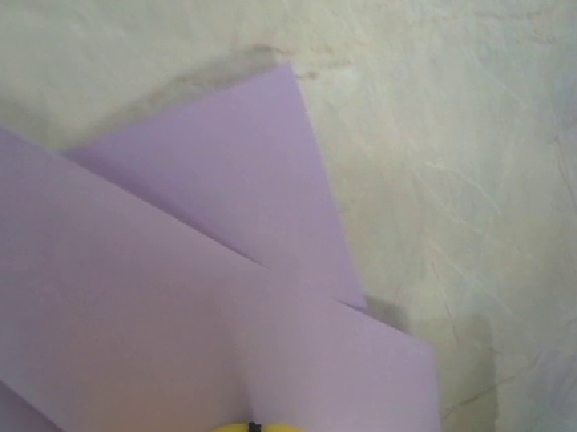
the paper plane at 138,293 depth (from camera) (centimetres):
8
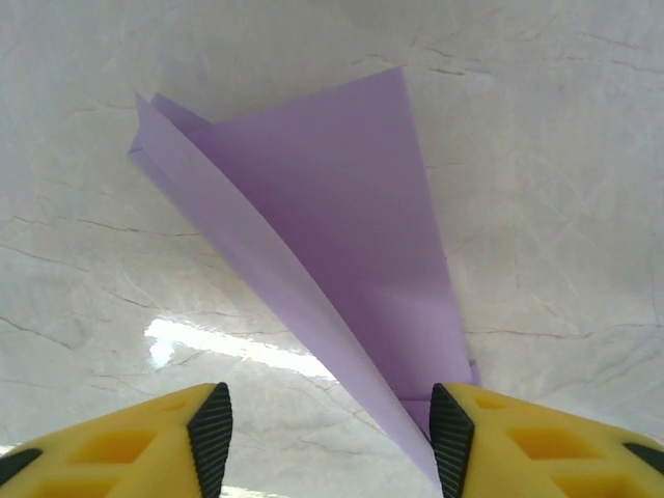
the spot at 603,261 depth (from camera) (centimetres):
14
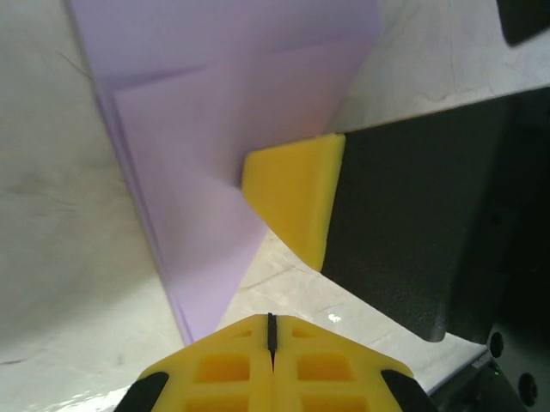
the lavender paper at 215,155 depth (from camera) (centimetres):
10
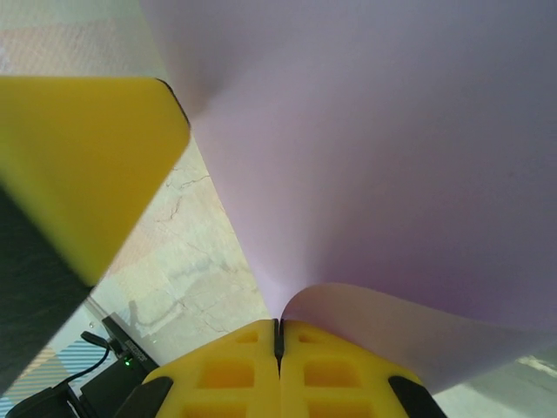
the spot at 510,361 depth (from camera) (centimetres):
7
